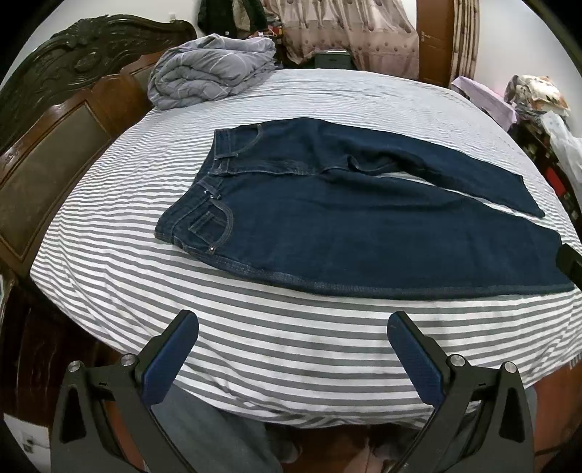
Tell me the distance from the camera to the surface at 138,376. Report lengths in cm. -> 5.5
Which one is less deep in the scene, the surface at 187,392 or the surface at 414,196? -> surface at 187,392
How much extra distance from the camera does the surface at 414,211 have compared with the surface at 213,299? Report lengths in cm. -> 5.8
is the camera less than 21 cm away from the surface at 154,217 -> nope
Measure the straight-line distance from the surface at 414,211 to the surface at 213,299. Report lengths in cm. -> 32.8
